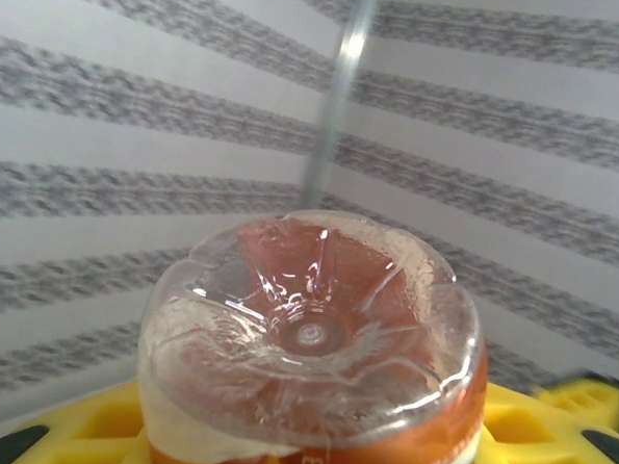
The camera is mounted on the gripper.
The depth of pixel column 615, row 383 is 21.9 cm.
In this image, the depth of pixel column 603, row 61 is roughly 61.1 cm.
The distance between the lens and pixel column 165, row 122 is 61.4 cm.
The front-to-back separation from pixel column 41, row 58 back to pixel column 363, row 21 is 37.1 cm.
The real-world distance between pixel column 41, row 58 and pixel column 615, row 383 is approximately 60.1 cm.
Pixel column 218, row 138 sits 70.3 cm from the camera.
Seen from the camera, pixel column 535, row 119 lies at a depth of 66.9 cm.
